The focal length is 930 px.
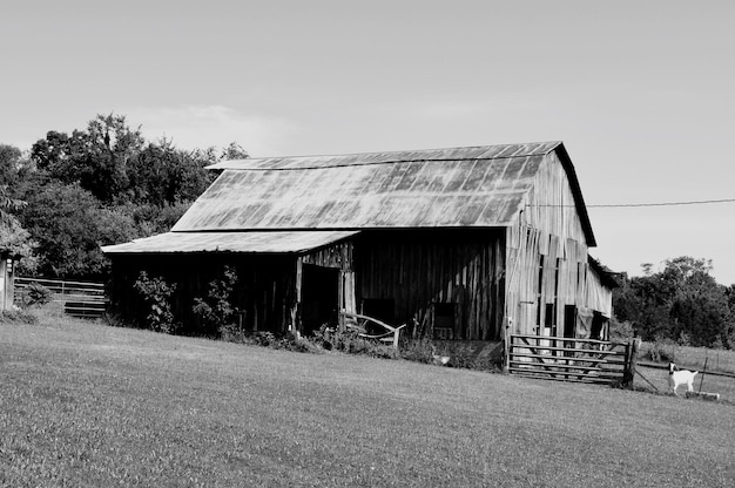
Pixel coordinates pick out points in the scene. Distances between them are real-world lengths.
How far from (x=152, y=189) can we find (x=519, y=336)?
5358cm

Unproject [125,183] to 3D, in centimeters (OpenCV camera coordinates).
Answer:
(-2085, -520, 7981)

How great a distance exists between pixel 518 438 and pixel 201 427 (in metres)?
5.73

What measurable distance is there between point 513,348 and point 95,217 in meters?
38.5

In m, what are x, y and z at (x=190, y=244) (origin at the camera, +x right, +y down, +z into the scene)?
(-6.91, 0.02, 36.31)

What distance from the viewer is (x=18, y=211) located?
63.2 m

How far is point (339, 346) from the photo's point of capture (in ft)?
106

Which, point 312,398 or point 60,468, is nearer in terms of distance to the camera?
point 60,468

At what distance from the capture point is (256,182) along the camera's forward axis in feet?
143

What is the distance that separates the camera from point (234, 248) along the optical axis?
112ft

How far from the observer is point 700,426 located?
21062mm

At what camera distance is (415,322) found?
3491cm

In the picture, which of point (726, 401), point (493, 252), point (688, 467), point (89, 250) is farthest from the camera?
point (89, 250)

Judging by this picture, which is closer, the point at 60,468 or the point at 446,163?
the point at 60,468

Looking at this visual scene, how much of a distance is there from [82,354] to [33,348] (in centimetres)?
106

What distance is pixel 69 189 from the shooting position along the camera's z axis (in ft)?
215

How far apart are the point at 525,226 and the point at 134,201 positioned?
163 ft

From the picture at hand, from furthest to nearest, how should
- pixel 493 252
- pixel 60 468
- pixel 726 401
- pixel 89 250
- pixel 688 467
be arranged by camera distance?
pixel 89 250
pixel 493 252
pixel 726 401
pixel 688 467
pixel 60 468

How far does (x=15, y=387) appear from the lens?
47.5 ft

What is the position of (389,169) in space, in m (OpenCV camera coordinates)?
(0.95, -3.27, 40.75)

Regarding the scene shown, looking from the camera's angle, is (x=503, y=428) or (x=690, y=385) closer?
(x=503, y=428)

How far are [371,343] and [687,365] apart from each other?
20749 mm

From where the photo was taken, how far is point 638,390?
28.6 meters
